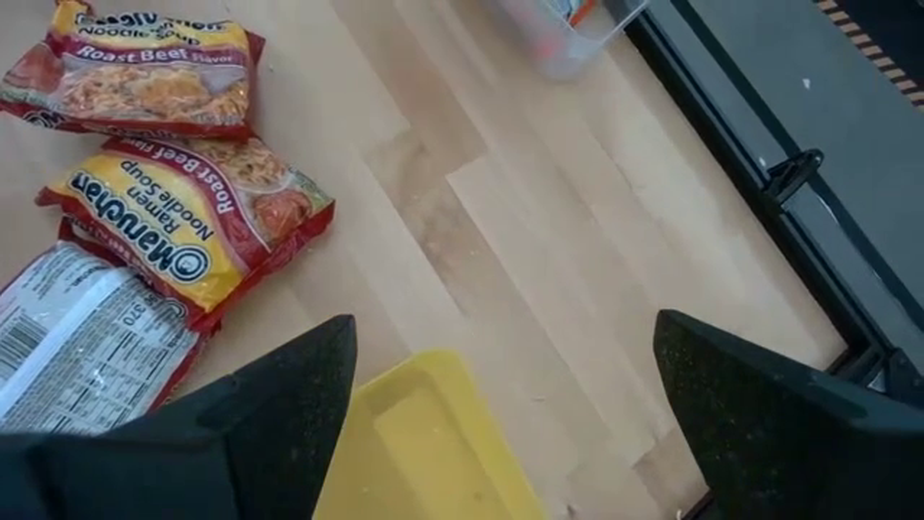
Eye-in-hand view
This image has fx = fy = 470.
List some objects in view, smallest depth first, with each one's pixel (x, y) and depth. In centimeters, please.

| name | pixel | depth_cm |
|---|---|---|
| ramen noodle packet | [87, 347] | 25.1 |
| ramen noodle packet | [139, 74] | 27.8 |
| ramen noodle packet | [204, 221] | 27.9 |
| yellow plastic bin | [419, 441] | 31.6 |

